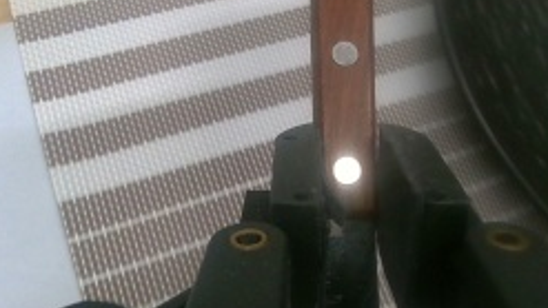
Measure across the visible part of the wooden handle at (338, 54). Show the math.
Real size ≈ 1.2 cm
Endpoints: (314, 55), (371, 54)
Apparent size = √((371 − 314)² + (55 − 54)²) = 57 px
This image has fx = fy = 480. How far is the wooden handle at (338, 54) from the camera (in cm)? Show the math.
Distance from the camera = focal length × real size ÷ apparent size = 480 × 1.2 ÷ 57 = 10.1 cm
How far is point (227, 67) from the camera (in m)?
0.166
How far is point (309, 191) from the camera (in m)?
0.079
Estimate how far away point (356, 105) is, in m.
0.096
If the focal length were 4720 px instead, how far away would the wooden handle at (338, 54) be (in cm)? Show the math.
Distance from the camera = focal length × real size ÷ apparent size = 4720 × 1.2 ÷ 57 = 99.4 cm
